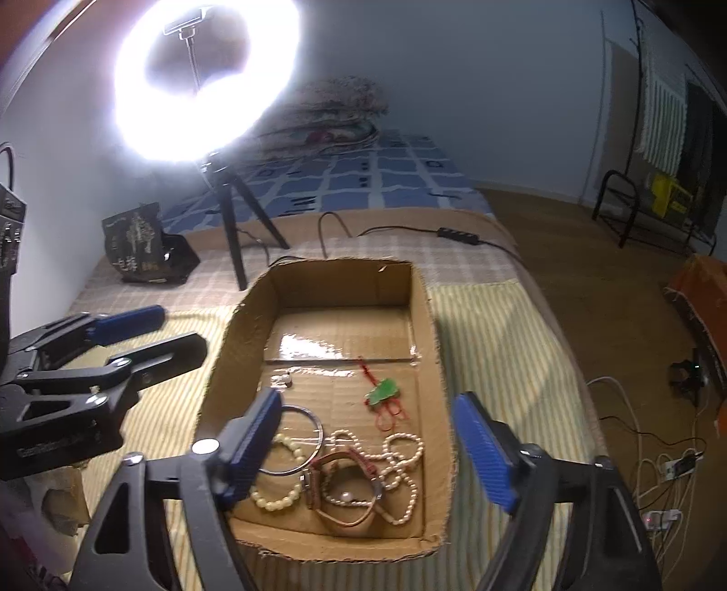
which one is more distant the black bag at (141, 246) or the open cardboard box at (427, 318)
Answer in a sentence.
Ranking the black bag at (141, 246) and the open cardboard box at (427, 318) by depth, the farther comes out as the black bag.
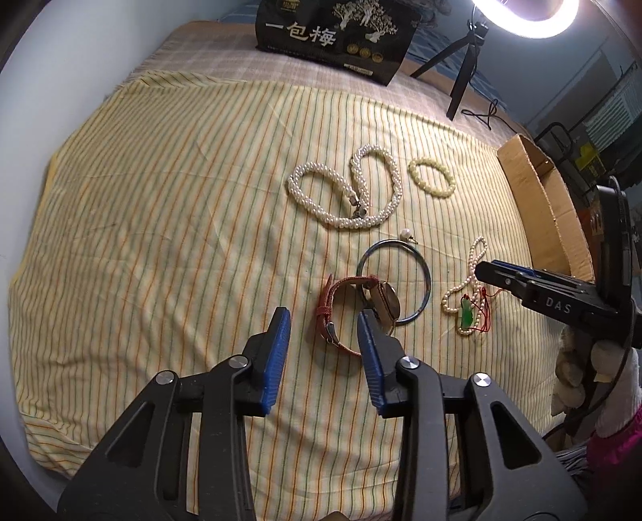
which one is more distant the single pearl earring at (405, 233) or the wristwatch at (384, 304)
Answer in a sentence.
Ranking the single pearl earring at (405, 233) and the wristwatch at (384, 304) by depth, the farther comes out as the single pearl earring.
